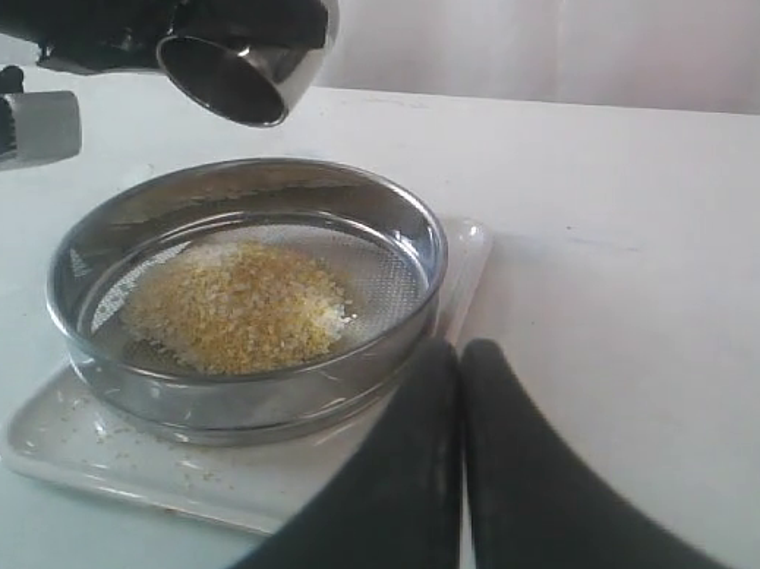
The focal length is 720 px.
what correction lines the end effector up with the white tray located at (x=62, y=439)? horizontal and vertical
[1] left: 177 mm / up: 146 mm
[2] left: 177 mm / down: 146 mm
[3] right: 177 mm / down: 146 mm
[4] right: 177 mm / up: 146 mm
2
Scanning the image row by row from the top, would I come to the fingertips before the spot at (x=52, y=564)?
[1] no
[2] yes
2
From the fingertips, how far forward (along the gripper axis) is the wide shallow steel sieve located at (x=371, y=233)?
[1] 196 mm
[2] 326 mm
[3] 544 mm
2
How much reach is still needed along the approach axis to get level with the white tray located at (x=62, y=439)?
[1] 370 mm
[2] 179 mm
2
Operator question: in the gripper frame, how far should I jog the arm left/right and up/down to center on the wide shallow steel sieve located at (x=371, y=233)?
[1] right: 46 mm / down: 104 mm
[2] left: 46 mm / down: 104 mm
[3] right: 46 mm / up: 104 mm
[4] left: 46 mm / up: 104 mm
2
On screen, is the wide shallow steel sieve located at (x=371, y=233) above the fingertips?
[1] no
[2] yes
2
